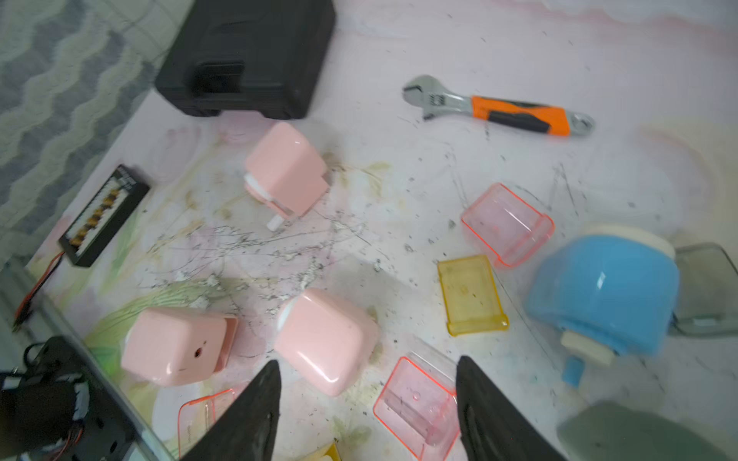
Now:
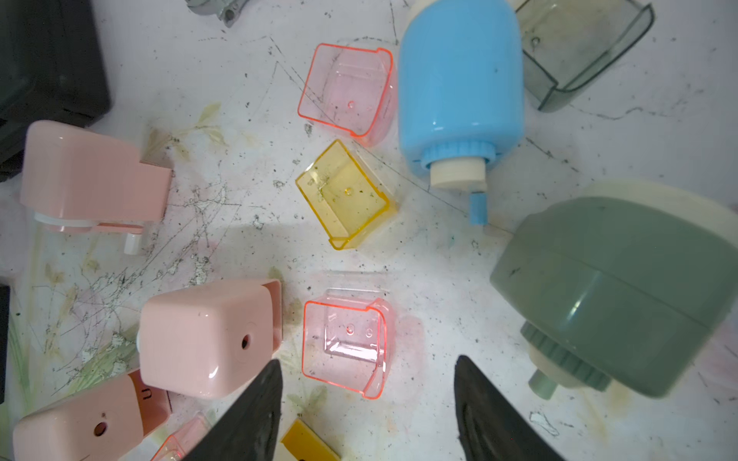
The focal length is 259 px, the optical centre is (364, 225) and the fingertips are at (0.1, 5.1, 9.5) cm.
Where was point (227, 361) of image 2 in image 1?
[348, 376]
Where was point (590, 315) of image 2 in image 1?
out of view
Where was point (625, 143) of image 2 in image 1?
[712, 396]
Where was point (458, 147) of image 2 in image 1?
[596, 333]
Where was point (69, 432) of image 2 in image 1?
[186, 343]
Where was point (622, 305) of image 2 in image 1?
out of view
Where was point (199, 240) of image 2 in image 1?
[322, 249]
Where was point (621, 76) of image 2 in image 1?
[726, 344]
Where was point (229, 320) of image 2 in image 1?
[362, 346]
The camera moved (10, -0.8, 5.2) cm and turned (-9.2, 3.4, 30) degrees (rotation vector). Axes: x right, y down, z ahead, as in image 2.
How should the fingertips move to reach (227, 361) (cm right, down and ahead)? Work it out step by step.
Same point in image 1: (348, 376)
Lens distortion: small
Corrected for the turn = (348, 376) rotated by (9.2, -3.4, -30) degrees = (397, 319)
Parallax in x = 397 - 227 = 170 px
Pixels from centre = 397 - 364 = 33 px
Depth = (focal length × move right - pixels from centre × move ahead) / parallax = (259 × 10 - 33 × 5.2) / 170 = (2590 - 171.6) / 170 = 2418.4 / 170 = 14.2 cm
Right of the camera ≈ -7.6 cm
Down from the camera ≈ 7.0 cm
Offset = (right, down, depth) - fingertips = (-7.6, 7.0, 14.2) - (0.1, 5.1, 9.5) = (-7.7, 1.9, 4.7) cm
Would the fingertips close on that exact spot? no
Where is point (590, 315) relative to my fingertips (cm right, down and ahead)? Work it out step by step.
Same point in image 1: out of view, so can't triangulate
Depth by eye ≈ 9.3 cm
Right of the camera ≈ 8.1 cm
Down from the camera ≈ 3.0 cm
Offset = (right, down, depth) - fingertips = (8.1, 3.0, 9.3) - (0.1, 5.1, 9.5) = (8.0, -2.1, -0.2) cm
Would the fingertips close on that exact spot? no
